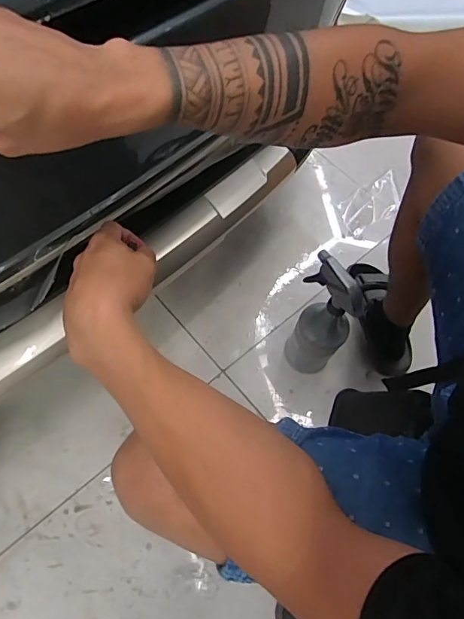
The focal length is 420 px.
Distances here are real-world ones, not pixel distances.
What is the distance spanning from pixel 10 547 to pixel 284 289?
2.400 feet

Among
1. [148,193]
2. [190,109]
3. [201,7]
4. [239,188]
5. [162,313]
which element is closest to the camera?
[190,109]

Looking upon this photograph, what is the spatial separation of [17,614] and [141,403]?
656 mm

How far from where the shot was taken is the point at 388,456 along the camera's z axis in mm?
408

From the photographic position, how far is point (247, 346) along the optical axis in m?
0.917

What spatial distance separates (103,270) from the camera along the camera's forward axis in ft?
0.970

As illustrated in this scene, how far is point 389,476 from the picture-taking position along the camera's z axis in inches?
14.93

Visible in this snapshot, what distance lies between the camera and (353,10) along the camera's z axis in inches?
57.20

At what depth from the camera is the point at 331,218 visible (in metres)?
1.120

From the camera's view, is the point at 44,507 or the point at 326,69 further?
the point at 44,507

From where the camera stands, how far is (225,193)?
2.201 feet

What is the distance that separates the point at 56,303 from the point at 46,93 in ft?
1.250

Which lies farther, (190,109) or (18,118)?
(190,109)

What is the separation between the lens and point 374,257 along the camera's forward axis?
105.5 cm

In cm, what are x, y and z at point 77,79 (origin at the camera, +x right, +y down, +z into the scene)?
(-8.3, -12.3, 22.4)

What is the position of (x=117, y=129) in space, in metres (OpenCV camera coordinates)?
(-0.067, -0.105, 0.247)

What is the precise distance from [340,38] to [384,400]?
570 mm

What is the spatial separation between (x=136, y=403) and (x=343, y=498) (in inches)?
7.42

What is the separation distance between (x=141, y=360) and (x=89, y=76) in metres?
0.167

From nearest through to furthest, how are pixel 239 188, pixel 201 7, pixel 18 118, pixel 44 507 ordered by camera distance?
pixel 18 118 < pixel 201 7 < pixel 239 188 < pixel 44 507

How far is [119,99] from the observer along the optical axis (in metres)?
0.236

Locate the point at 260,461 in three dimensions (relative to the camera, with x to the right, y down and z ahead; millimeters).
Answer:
(19, 101, 281)

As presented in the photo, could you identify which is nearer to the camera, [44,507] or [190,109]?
[190,109]
